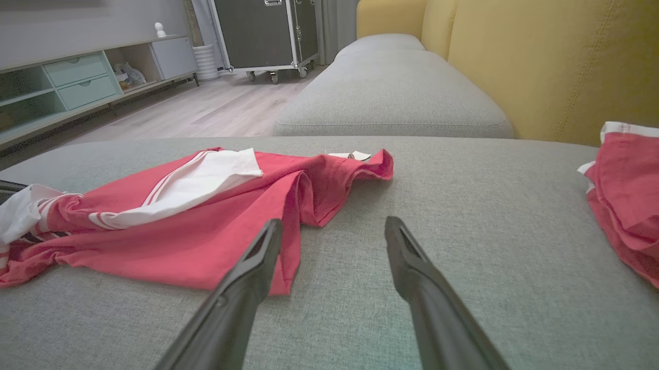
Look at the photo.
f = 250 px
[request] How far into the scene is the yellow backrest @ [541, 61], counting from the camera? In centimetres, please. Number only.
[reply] 47.7
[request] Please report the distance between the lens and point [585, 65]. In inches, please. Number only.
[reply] 15.4
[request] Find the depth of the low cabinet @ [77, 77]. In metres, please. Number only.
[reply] 1.616
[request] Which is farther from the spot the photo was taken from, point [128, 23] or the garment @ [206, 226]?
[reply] point [128, 23]
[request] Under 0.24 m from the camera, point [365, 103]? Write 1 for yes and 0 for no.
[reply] 0
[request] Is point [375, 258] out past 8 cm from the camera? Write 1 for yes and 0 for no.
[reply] 1
